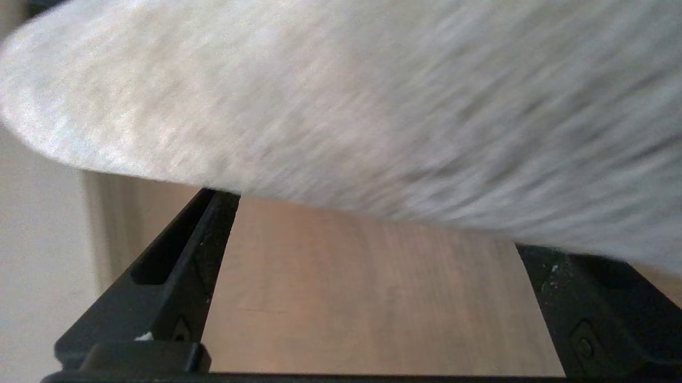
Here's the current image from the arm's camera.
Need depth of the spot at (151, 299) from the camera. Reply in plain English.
6.8 cm or so.
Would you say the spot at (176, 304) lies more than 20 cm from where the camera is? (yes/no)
no
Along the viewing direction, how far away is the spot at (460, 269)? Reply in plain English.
The depth is 20.2 cm.
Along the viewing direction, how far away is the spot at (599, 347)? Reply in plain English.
7.0 cm or so.
